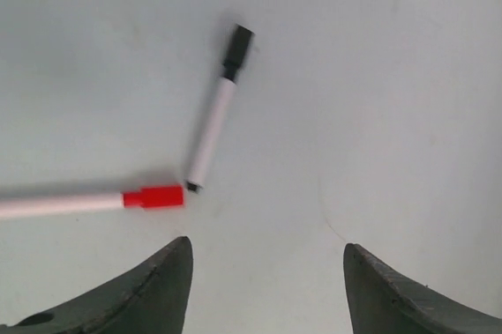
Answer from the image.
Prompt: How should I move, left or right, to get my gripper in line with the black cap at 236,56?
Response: left

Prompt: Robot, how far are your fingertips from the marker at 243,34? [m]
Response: 0.144 metres

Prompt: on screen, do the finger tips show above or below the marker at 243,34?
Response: below

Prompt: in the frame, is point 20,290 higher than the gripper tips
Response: no

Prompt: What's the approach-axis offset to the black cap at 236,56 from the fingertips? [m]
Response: 0.131 metres

